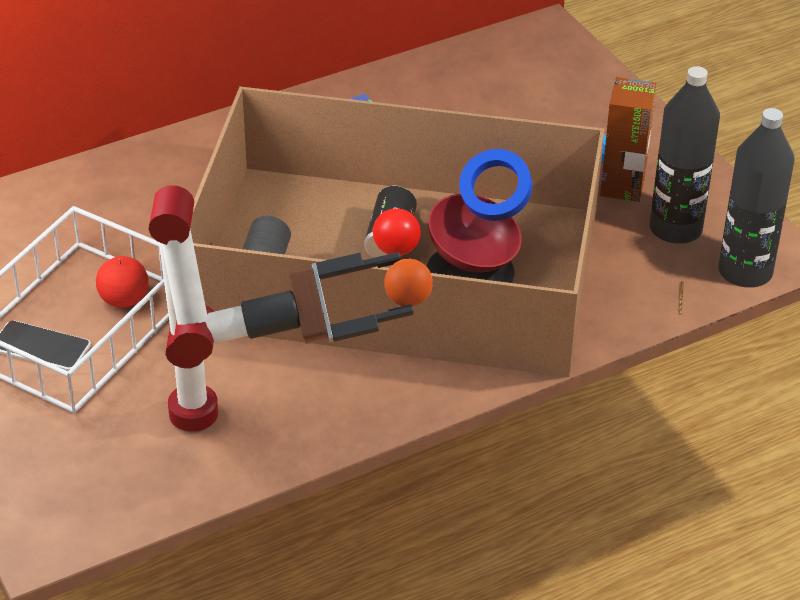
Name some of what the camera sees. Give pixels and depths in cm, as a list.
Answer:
- bottle (757,204): 297.5 cm

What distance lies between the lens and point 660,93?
14.846 feet

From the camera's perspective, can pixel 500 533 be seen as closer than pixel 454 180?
No

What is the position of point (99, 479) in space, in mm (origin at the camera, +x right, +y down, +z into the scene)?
(-429, 256, 2776)

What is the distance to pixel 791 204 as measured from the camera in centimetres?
423.2

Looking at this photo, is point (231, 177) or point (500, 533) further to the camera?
point (500, 533)

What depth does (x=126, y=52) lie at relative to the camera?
3.245 metres

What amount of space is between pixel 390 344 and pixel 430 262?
0.202 meters

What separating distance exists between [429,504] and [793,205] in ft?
3.880

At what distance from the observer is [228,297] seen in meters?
2.952

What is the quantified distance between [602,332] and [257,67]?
32.52 inches

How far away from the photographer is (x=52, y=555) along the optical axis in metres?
2.672

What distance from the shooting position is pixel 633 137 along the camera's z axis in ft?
10.359

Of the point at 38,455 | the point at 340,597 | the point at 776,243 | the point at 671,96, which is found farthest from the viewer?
the point at 671,96

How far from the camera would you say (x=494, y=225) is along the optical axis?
313.7 cm

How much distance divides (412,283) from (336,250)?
512 millimetres

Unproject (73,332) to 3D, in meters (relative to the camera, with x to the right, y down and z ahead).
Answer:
(-0.504, 0.050, 2.999)

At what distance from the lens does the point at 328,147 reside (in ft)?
10.603
